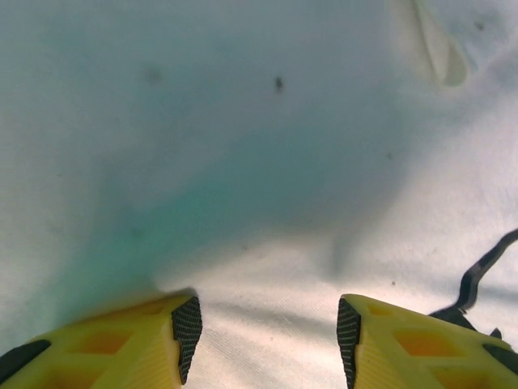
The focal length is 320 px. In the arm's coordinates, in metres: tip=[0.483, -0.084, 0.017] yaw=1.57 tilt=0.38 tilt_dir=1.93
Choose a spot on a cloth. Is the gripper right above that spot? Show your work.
Cloth: pixel (163, 170)
Going straight down, the gripper lands at: (258, 301)
Error right in the image ≈ -0.024 m
Error up in the image ≈ 0.044 m
Image right, in the arm's axes = (cos(yaw), sin(yaw)) = (cos(1.57), sin(1.57)) = (0.001, 1.000)
Image up, in the arm's axes = (-sin(yaw), cos(yaw)) = (-1.000, 0.001)
Move = error right * image right + error up * image up = -0.024 * (0.001, 1.000) + 0.044 * (-1.000, 0.001) = (-0.044, -0.024) m
Target = tip + move = (0.483, -0.084) + (-0.044, -0.024) = (0.439, -0.108) m
Length of the move = sqrt((-0.044)^2 + (-0.024)^2) = 0.050 m
Lined up (within 0.02 m)? 0.050 >= 0.02, so no
